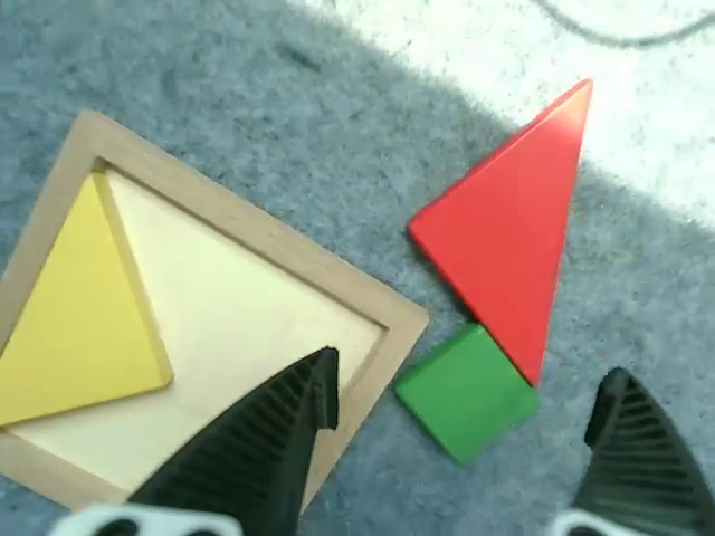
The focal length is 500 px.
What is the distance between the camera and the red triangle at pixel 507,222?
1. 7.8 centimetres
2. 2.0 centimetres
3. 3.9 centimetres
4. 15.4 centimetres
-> 4
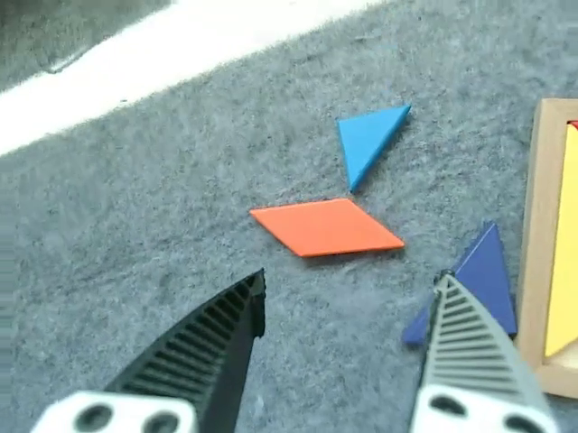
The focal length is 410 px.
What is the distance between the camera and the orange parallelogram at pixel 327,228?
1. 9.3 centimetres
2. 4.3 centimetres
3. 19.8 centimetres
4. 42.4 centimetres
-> 3
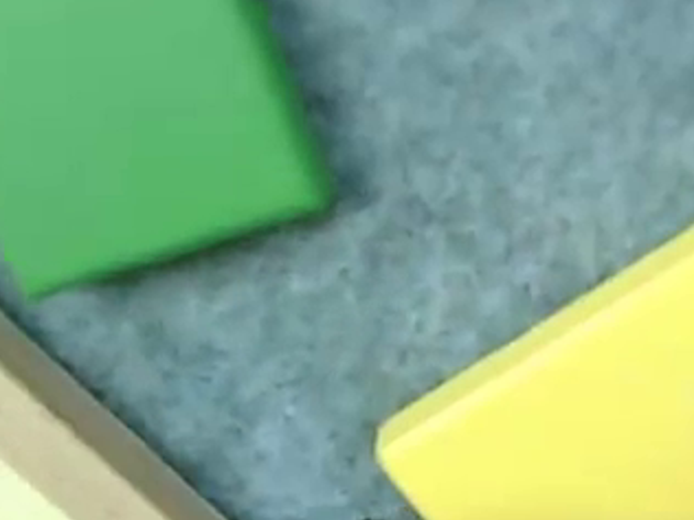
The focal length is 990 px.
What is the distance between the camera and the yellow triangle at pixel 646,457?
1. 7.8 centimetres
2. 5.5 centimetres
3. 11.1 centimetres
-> 3
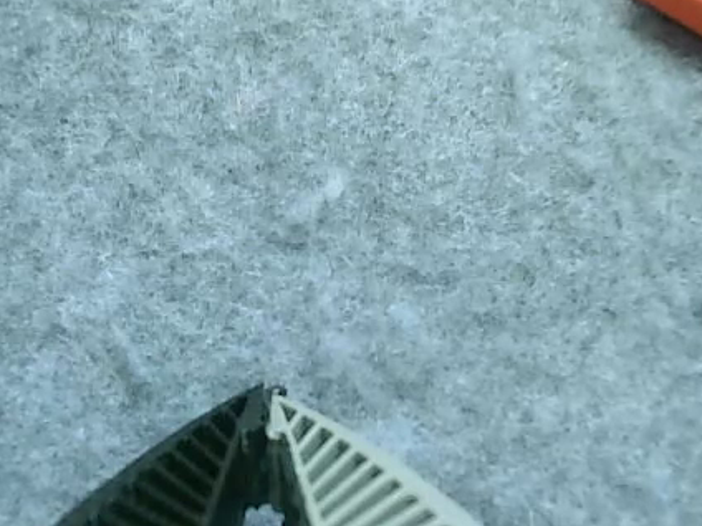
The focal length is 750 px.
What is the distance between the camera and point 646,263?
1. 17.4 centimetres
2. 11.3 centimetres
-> 1
